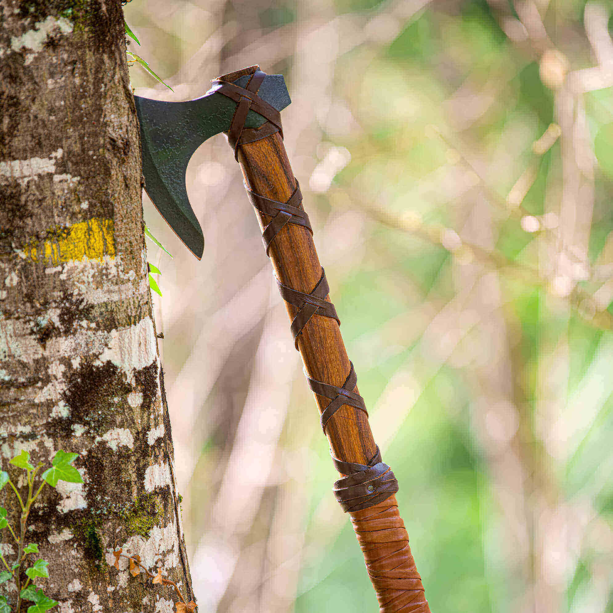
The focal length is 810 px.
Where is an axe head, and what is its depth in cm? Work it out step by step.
Position in the image: (184, 140)
Opposite edges: (154, 203), (252, 66)
Apparent size = sqrt((252 - 154)**2 + (203 - 66)**2) = 168 px
Real size ~ 14.8 cm
Distance = focal length * real size / apparent size = 810 * 14.8 / 168 = 71.4 cm
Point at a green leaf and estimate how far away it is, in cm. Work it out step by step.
Position in the image: (146, 67)
Opposite edges: (128, 51), (173, 91)
Apparent size = sqrt((173 - 128)**2 + (91 - 51)**2) = 60 px
Real size ~ 5.6 cm
Distance = focal length * real size / apparent size = 810 * 5.6 / 60 = 75.6 cm
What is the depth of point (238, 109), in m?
0.717
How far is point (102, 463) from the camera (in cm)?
64.6
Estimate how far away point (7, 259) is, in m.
0.629
